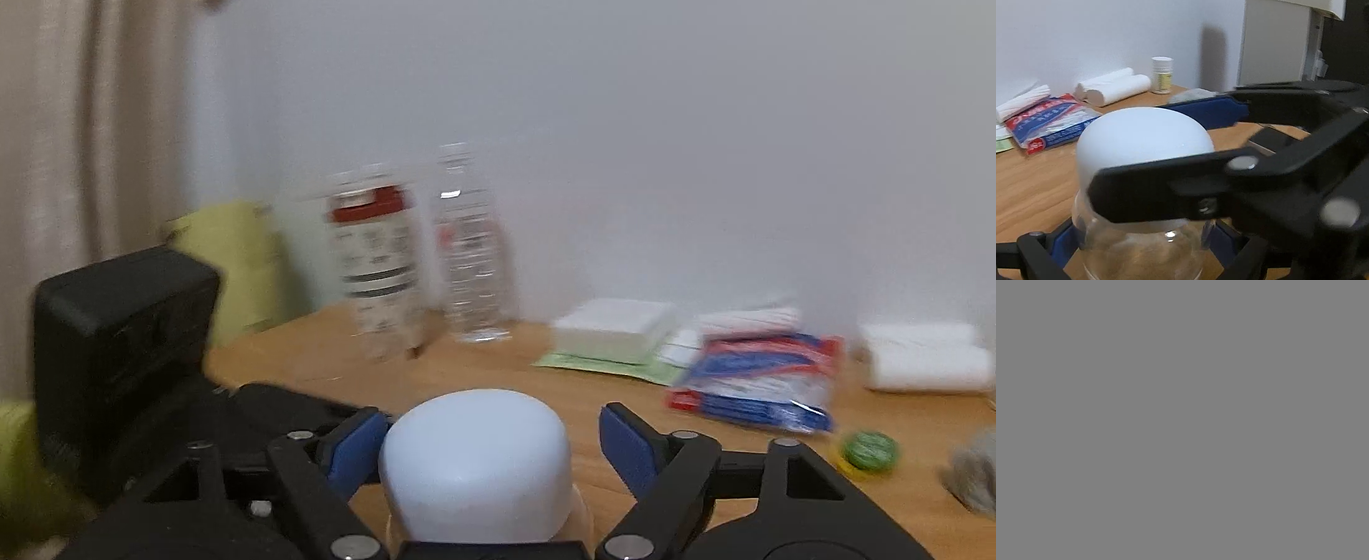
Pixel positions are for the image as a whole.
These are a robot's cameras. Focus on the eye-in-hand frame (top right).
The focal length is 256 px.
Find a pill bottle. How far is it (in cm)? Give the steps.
Location: (1162, 74)
Edge pixels: (1160, 94), (1162, 56)
Span in the image = √((1162 - 1160)² + (94 - 56)²) = 38 px
True span ≈ 7.4 cm
Depth = focal length × true span / span in the image = 256 × 7.4 / 38 = 49.9 cm
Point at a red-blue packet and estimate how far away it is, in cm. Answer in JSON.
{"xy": [1049, 124], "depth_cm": 31.0}
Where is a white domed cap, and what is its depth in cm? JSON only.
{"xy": [1144, 138], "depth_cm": 9.5}
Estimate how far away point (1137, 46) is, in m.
0.514
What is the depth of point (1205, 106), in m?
0.138
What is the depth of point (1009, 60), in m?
0.346
